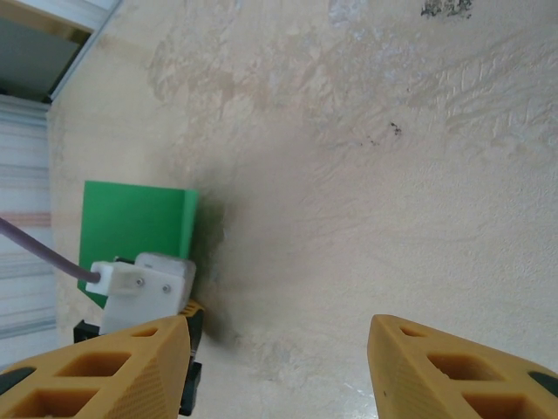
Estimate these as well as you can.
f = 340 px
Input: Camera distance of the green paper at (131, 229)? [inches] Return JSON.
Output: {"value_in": 12.2}
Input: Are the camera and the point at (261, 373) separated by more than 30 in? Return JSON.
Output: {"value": false}
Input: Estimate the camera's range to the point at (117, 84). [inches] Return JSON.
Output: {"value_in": 19.7}
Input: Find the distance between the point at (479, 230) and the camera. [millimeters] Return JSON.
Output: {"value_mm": 183}
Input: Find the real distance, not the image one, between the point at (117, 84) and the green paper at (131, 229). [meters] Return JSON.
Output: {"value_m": 0.294}
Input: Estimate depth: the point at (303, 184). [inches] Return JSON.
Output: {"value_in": 10.4}
